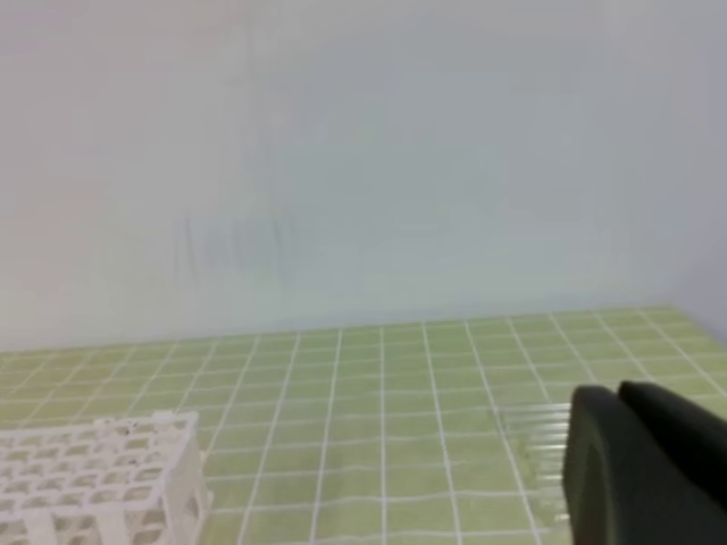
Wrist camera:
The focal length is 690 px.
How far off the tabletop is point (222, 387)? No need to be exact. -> 0 centimetres
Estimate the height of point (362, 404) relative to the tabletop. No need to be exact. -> 0 centimetres
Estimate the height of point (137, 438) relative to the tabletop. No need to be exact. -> 7 centimetres
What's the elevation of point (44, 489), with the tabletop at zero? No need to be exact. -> 6 centimetres
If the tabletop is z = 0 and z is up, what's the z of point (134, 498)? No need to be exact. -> 7 centimetres
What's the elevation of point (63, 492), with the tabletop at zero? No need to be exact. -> 6 centimetres
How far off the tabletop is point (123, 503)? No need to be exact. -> 7 centimetres
